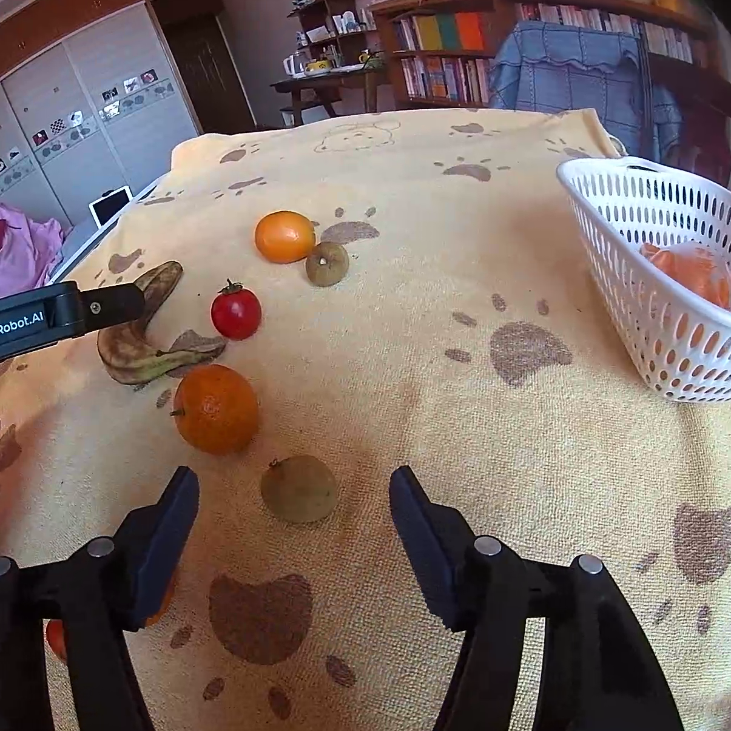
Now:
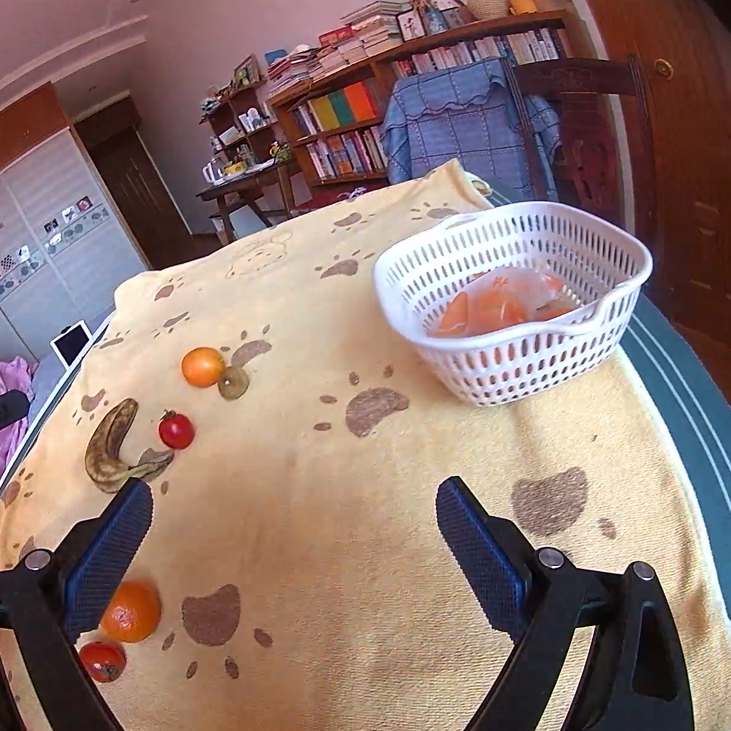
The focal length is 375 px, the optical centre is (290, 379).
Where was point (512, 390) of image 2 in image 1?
[707, 390]
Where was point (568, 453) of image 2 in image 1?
[730, 488]
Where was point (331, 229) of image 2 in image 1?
[448, 131]
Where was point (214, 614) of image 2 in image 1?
[264, 615]
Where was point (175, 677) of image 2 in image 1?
[185, 693]
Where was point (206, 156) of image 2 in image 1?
[289, 50]
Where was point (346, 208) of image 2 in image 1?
[464, 116]
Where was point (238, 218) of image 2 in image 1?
[310, 116]
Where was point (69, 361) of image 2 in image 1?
[104, 221]
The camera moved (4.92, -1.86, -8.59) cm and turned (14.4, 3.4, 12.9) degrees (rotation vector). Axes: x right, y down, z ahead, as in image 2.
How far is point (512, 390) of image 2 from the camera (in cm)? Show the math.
Match in image 1: (707, 390)
Lens distortion: too large to triangulate
Depth ≈ 17.6 cm
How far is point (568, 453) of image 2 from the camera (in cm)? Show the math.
Match in image 1: (730, 488)
Lens distortion: too large to triangulate
Depth ≈ 15.7 cm
